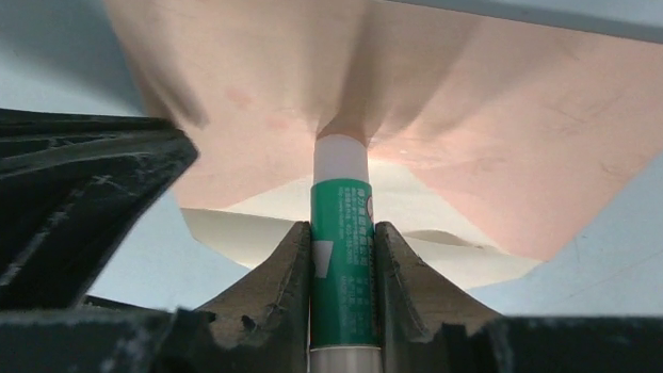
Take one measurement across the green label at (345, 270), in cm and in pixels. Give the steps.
Real size ≈ 4.7 cm
Edges: (345, 179), (345, 344)
Size in the image = 344 - 179 = 165 px
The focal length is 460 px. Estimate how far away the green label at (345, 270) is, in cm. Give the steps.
Distance = focal length * real size / size in the image = 460 * 4.7 / 165 = 13.1 cm
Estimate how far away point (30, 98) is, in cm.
15.5
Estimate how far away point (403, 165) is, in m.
0.159
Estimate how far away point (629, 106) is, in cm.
12.6
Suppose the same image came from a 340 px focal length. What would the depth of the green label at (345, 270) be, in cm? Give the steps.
Distance = focal length * real size / size in the image = 340 * 4.7 / 165 = 9.7 cm
